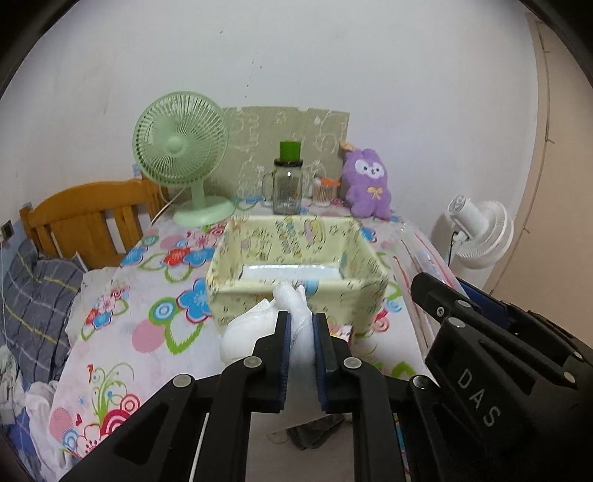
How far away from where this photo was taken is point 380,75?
49.8 cm

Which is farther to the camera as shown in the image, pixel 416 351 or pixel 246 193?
pixel 246 193

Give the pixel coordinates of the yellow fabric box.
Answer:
(296, 285)

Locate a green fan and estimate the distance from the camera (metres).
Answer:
(181, 163), 0.396 metres

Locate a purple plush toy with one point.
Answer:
(367,182)

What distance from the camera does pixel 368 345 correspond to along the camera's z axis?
279 mm

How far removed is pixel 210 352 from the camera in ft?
0.842

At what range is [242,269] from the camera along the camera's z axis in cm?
37.1

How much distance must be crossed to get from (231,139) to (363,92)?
424 mm

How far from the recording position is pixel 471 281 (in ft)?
3.688

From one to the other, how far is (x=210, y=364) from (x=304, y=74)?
2.326ft

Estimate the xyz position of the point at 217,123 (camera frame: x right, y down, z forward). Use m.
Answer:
(-0.164, -0.274, 0.381)

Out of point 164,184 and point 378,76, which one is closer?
point 164,184

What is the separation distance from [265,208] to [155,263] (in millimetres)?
332

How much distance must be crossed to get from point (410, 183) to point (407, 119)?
0.236 metres

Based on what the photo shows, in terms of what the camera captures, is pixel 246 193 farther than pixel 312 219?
Yes

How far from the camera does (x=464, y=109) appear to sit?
0.552m

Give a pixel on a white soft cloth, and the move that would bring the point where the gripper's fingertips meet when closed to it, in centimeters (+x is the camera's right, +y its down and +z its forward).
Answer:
(292,315), offset (-0.3, -0.5, -1.2)

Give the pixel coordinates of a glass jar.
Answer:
(287,185)

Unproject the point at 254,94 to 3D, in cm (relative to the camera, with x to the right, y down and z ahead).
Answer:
(-12.6, -46.4, 51.4)

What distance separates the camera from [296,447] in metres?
0.168

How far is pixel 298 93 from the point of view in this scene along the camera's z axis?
0.527m
